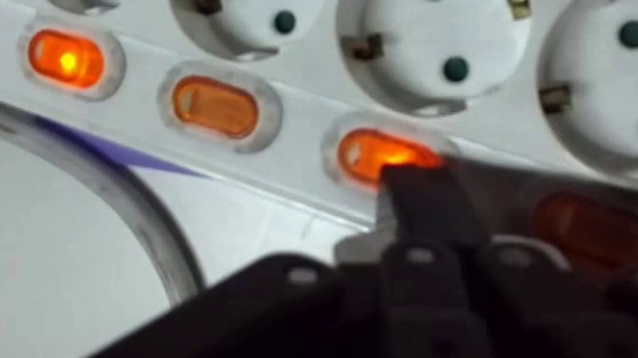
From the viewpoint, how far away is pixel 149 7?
0.630 ft

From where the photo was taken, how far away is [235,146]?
0.190m

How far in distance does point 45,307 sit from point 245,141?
106mm

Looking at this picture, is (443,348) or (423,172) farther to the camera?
(423,172)

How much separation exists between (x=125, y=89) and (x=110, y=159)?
49 mm

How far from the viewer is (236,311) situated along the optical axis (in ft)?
0.368

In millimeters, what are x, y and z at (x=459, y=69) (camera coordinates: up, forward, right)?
(24, 184, 30)

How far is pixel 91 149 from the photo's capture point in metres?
0.243

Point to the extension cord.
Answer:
(323, 76)

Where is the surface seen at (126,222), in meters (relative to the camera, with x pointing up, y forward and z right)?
(-0.012, 0.235, -0.054)

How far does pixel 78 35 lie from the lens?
7.90 inches

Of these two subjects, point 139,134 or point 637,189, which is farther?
point 139,134

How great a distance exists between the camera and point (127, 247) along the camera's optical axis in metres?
0.245

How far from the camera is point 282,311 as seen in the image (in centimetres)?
11.3

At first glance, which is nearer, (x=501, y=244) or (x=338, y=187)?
(x=501, y=244)

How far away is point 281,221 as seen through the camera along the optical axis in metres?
0.228

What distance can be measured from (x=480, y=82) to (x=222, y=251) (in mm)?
91

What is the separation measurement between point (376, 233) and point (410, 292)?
0.157 feet
